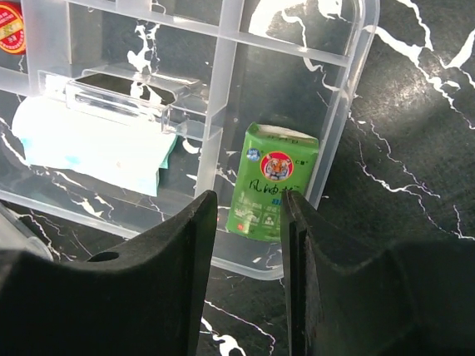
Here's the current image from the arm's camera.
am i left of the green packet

yes

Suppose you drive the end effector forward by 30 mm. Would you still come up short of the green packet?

no

